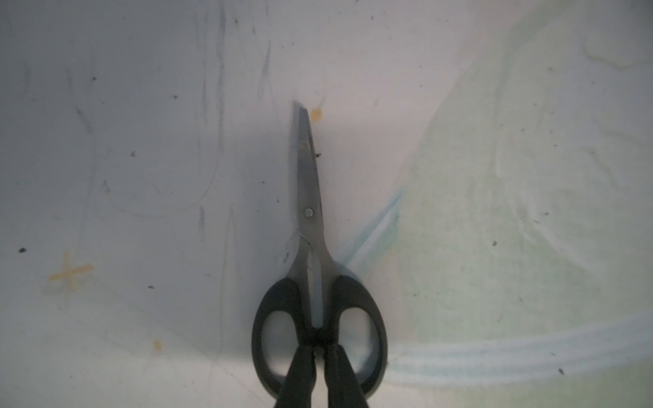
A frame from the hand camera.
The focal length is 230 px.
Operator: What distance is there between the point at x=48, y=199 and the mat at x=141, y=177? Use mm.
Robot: roughly 48 mm
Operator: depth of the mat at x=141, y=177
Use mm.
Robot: It's about 104 mm away.
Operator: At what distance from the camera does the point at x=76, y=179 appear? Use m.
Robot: I'd say 0.107 m.
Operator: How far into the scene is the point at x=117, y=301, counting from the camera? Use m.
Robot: I'd say 0.108 m.
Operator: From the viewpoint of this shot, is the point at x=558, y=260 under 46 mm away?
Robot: no
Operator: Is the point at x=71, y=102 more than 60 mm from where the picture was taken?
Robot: yes
